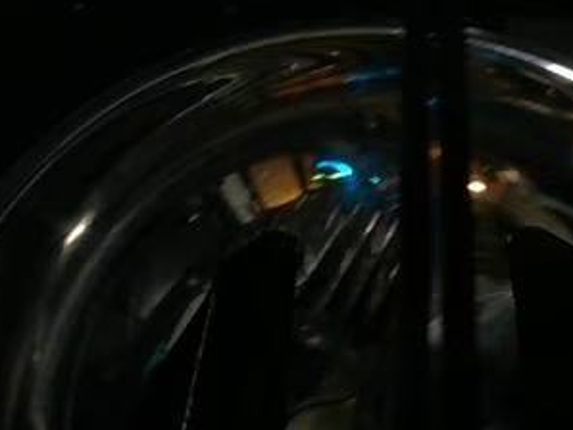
- the point at <137, 100> distance to camera: 6.2 inches
- viewer distance to the point at <564, 18>: 12.1 inches
- est. distance the point at <49, 146> to the point at <522, 240>: 3.7 inches
- farther from lens, the point at <120, 95> or the point at <189, 369>: the point at <120, 95>
- which farther the point at <49, 146> or the point at <522, 240>: the point at <49, 146>
- true distance the point at <137, 100> to the point at <189, 369>: 3.5 inches
